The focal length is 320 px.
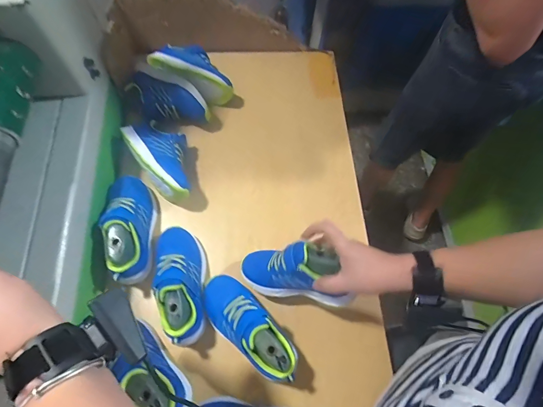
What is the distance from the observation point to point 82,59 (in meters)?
0.530

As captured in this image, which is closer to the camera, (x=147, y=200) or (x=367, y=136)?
(x=147, y=200)

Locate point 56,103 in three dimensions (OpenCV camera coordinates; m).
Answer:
(-0.356, -0.165, 0.538)

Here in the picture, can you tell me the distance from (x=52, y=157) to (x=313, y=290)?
0.452 metres

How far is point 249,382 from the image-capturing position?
50.9cm

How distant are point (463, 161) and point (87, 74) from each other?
3.410ft

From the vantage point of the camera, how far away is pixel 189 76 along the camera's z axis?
64.0 centimetres

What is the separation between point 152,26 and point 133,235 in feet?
1.598

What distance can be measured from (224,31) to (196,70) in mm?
185

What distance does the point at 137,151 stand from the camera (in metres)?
0.591

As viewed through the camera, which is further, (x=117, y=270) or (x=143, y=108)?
(x=143, y=108)

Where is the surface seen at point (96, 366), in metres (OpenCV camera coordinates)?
(-0.142, 0.132, 0.263)

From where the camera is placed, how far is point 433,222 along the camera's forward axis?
1300 mm

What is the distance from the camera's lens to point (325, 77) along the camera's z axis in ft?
2.448

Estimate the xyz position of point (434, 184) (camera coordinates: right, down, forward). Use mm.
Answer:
(581, -69, 1160)

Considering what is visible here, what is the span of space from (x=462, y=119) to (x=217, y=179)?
57.5 centimetres

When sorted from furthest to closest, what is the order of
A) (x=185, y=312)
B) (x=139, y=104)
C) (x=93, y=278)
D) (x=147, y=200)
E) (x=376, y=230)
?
(x=376, y=230)
(x=139, y=104)
(x=147, y=200)
(x=93, y=278)
(x=185, y=312)

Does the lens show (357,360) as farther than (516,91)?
No

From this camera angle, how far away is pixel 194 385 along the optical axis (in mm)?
505

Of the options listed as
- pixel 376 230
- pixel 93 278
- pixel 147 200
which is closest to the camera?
pixel 93 278

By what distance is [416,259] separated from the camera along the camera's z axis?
1.408 feet

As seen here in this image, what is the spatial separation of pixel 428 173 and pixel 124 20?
133.2cm

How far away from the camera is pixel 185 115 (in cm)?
65.9
